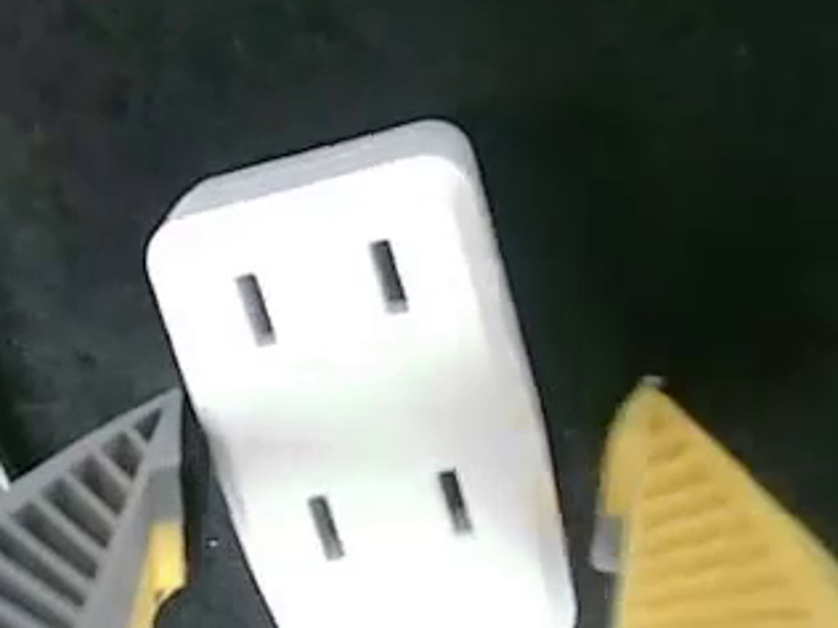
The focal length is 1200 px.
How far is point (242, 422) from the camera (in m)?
0.108
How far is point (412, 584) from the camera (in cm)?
11.1
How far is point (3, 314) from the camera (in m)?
0.137
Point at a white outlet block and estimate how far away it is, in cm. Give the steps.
Pixel: (335, 306)
Edge pixels: (216, 472), (534, 387)
Size in pixels = √((534 - 216)² + (472 - 387)²) = 329 px
Actual size ≈ 3.0 cm
Distance = focal length × actual size / size in pixels = 1200 × 3.0 / 329 = 10.9 cm
